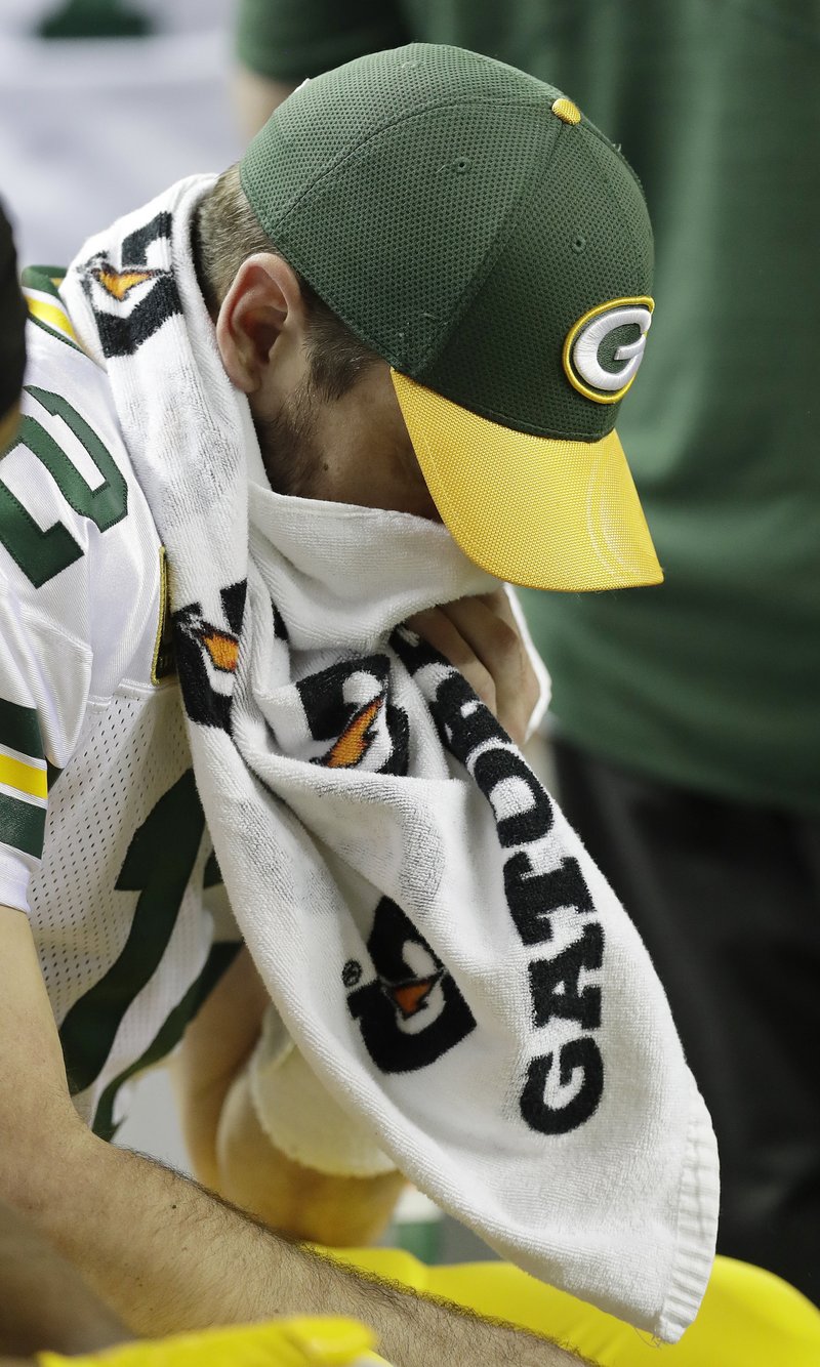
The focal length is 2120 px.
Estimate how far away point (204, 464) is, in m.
0.951
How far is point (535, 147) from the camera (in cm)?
93.8
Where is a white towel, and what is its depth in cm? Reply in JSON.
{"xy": [400, 833], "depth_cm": 96.7}
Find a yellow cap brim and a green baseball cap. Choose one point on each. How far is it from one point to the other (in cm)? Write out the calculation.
Yellow cap brim: pixel (531, 499), depth: about 97.7 cm
Green baseball cap: pixel (479, 293), depth: about 93.7 cm
Gap in the image plane: about 9.1 cm
Depth gap = 97.7 - 93.7 = 4.0 cm
Distance = sqrt(gap in the image plane^2 + depth gap^2) = sqrt(9.1^2 + 4.0^2) = 9.9 cm
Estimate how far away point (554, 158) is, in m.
0.942
